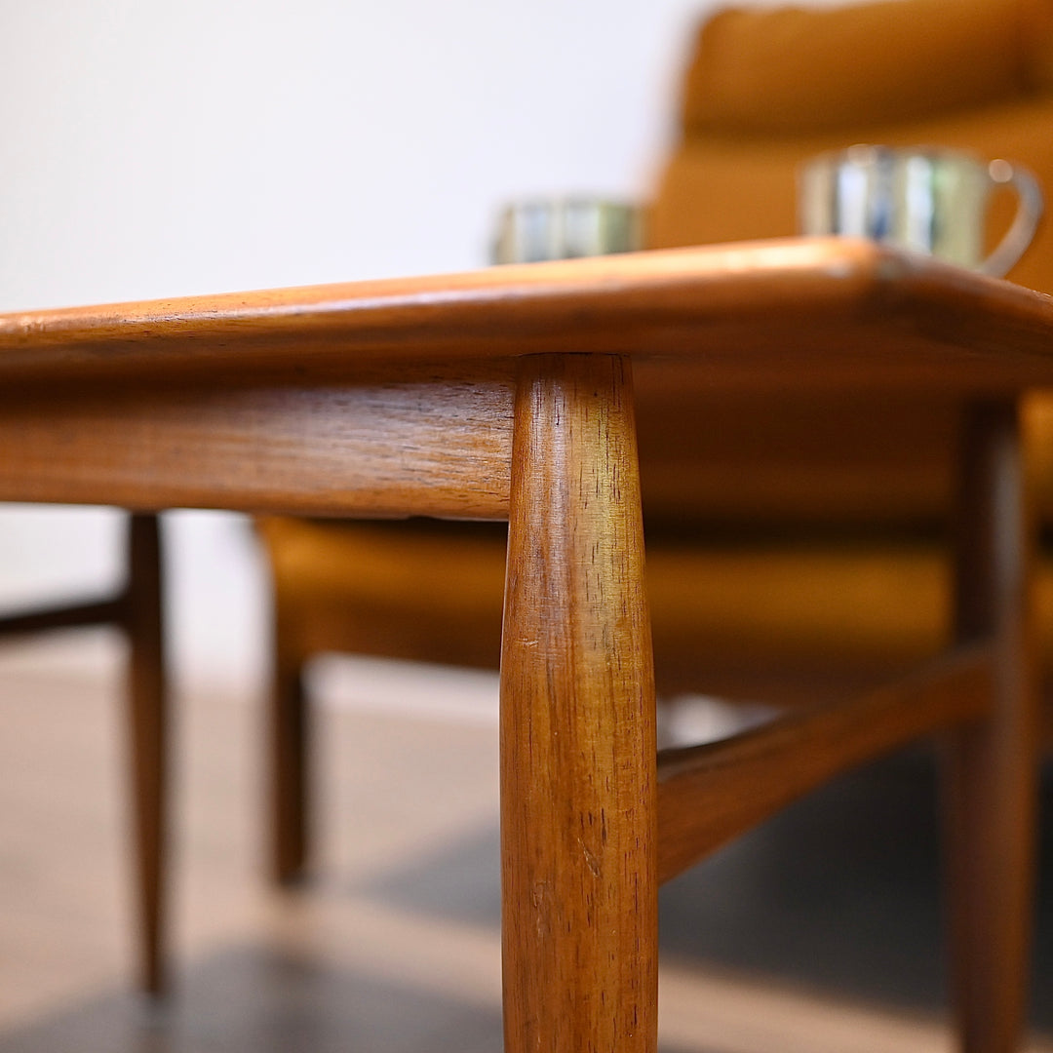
Q1. What's the distance to the spot at (x=537, y=743) from the camera position?
a) 12.1 inches
b) 24.0 inches
c) 17.0 inches
d) 33.7 inches
A1. b

Q2. What's the distance to the pewter mug located at (x=919, y=202) from the camera position?
a) 33.0 inches
b) 23.2 inches
A2. a

Q3. What's the distance to the spot at (x=331, y=455) from the camera position?
a) 25.3 inches
b) 45.1 inches
c) 7.9 inches
d) 14.2 inches
A3. a

